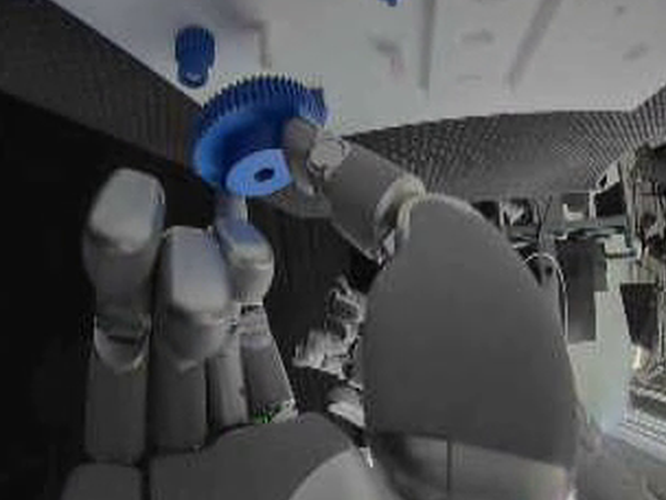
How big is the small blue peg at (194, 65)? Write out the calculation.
Real span ≈ 2.8 cm
Opposite edges: (194, 25), (194, 88)
Span in pixels = 88 - 25 = 63 px
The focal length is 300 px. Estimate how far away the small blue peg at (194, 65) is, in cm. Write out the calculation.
Depth = focal length · real span / span in pixels = 300 · 2.8 / 63 = 13.3 cm
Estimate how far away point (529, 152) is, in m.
0.305
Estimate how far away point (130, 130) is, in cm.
24.1
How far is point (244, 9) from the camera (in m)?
0.129
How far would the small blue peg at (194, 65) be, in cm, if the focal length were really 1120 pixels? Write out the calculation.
Depth = focal length · real span / span in pixels = 1120 · 2.8 / 63 = 49.8 cm
